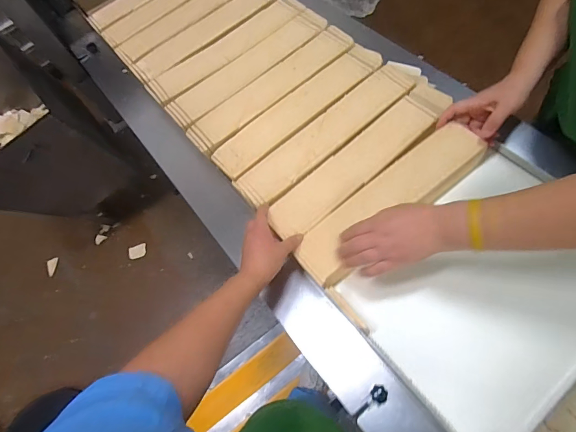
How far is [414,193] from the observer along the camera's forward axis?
59.5 cm

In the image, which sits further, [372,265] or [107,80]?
[107,80]

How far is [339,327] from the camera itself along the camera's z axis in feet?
1.930

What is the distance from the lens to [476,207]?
1.430 feet

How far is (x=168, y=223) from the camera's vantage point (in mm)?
1710

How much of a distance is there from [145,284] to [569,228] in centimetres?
164.1

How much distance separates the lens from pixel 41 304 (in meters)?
1.714

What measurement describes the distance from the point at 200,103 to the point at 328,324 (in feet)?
1.599

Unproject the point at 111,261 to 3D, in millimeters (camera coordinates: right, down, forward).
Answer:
(-798, 198, 1739)

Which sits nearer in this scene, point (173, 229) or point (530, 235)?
point (530, 235)

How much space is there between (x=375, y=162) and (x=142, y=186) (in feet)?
4.614

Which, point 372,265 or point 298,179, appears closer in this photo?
point 372,265

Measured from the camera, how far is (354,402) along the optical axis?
53.1 cm

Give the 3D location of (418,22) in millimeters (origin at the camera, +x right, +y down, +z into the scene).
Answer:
(741, -1097, 2024)

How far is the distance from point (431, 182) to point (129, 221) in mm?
1485

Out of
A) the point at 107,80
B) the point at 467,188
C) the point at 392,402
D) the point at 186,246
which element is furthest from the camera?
the point at 186,246

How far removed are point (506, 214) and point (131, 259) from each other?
64.08 inches

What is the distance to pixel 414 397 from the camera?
0.520m

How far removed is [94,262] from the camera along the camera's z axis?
1.740m

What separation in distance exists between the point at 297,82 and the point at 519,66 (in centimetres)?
38.6

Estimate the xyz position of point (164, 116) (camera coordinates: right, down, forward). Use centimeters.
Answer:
(-24.9, -20.4, 75.4)

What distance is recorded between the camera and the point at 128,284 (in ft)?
5.639

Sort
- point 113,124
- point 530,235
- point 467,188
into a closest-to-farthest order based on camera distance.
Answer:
1. point 530,235
2. point 467,188
3. point 113,124
